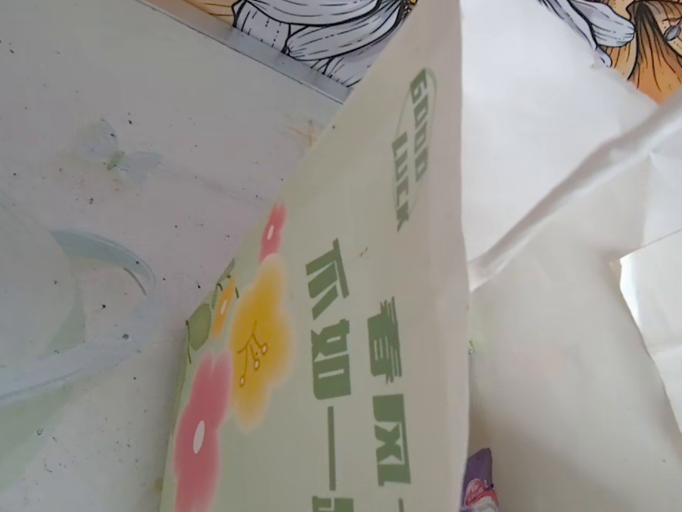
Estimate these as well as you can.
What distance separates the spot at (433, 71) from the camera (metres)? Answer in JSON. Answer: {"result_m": 0.111}
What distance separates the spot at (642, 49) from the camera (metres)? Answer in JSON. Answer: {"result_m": 0.455}
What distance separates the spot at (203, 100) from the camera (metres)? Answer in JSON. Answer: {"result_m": 0.417}
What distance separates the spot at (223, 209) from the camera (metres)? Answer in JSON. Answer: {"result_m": 0.386}
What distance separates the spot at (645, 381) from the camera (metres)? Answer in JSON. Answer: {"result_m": 0.185}
